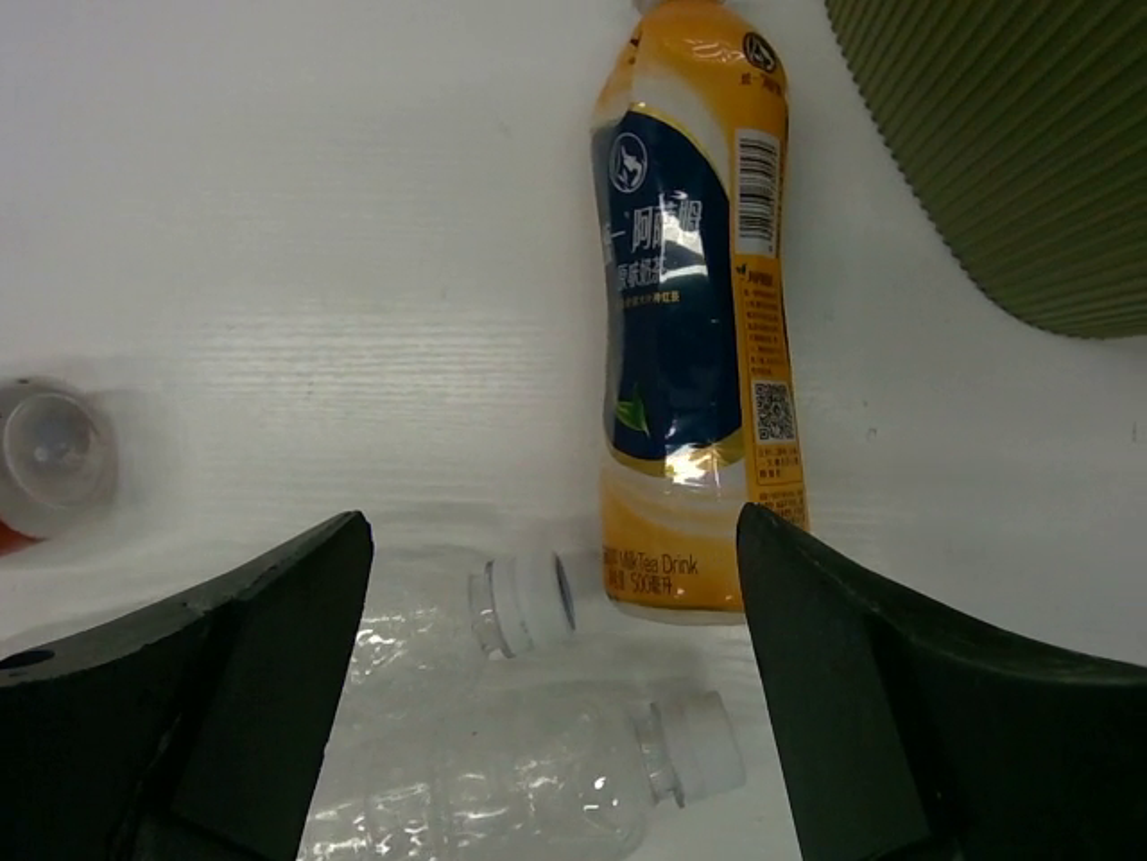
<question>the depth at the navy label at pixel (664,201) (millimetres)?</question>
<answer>204 millimetres</answer>
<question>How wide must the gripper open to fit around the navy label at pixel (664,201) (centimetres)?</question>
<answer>3.8 centimetres</answer>
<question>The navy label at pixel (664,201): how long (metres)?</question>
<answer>0.094 metres</answer>
